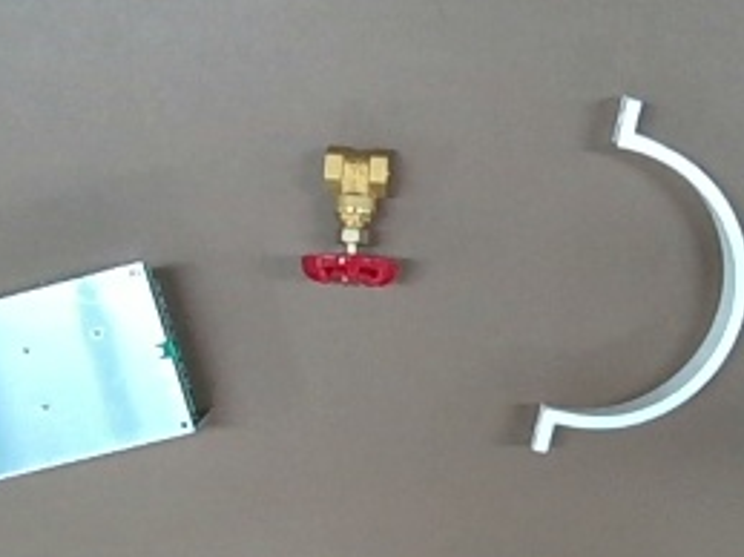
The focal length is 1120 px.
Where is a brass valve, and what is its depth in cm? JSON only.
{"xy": [357, 176], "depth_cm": 59.2}
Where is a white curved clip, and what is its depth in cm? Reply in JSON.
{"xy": [733, 300], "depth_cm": 59.5}
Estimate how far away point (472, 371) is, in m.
0.636
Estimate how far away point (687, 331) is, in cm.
62.4
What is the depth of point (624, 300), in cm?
62.2
